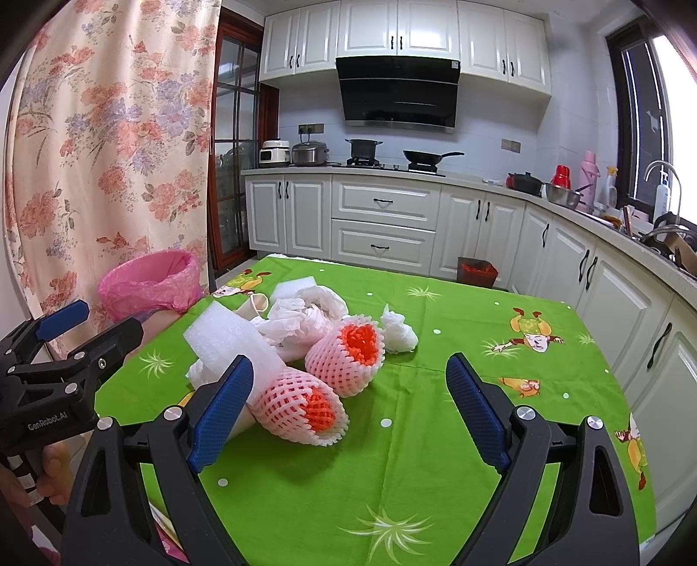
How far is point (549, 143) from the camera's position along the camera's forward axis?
4.434ft

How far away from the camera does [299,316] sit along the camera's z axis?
0.287 meters

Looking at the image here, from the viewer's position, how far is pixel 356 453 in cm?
23.7

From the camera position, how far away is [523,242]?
1428mm

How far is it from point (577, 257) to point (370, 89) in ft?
5.901

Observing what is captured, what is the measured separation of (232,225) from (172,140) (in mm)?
1713

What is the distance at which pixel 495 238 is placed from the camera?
1.578 meters

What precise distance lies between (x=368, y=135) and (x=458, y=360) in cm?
233.1

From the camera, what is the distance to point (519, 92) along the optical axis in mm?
1301

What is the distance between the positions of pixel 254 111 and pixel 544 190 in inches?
97.40

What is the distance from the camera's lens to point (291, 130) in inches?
86.27

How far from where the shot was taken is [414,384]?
318 millimetres

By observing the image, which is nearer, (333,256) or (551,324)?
(551,324)

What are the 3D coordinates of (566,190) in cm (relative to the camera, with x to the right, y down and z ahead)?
(103.6, -46.6, 90.7)

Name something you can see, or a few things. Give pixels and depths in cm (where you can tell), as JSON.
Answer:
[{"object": "small red-lined box", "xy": [477, 270], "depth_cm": 151.5}, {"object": "bin", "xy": [150, 281]}, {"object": "foam", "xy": [231, 337], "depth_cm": 19.5}]

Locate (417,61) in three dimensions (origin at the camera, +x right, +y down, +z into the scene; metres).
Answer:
(0.480, -1.607, 1.350)

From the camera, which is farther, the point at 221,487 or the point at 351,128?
the point at 351,128

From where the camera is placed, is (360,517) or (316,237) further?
(316,237)
